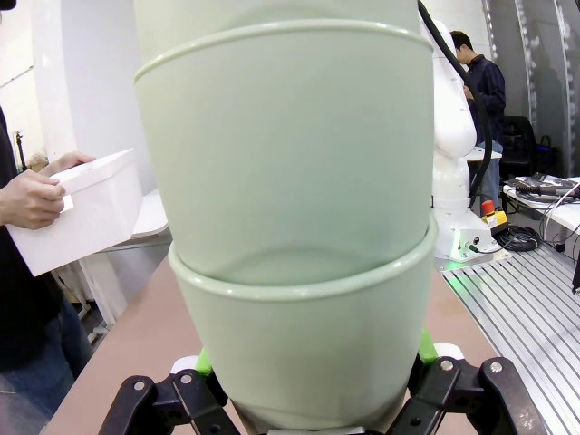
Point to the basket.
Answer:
[77, 223]

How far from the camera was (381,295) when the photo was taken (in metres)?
0.07

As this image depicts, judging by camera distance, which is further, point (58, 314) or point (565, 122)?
point (565, 122)

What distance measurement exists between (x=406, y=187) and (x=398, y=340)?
0.138 feet

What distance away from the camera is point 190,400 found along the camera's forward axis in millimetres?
85

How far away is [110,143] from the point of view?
2080mm

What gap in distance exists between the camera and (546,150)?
2420 mm

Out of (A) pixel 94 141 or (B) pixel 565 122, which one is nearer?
(A) pixel 94 141

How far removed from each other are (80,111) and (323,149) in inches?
88.72

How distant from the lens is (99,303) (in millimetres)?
2023

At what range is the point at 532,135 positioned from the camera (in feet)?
7.24

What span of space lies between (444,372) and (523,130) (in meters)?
2.99

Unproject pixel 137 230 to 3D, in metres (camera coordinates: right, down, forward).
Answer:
(-0.577, 0.027, 1.133)

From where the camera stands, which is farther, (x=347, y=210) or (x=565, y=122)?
(x=565, y=122)

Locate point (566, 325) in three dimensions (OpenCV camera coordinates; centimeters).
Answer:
(58.1, 21.6, 49.4)

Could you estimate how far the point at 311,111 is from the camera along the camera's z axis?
2.23 inches

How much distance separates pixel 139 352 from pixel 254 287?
0.49 meters

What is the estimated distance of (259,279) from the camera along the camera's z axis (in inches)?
2.74
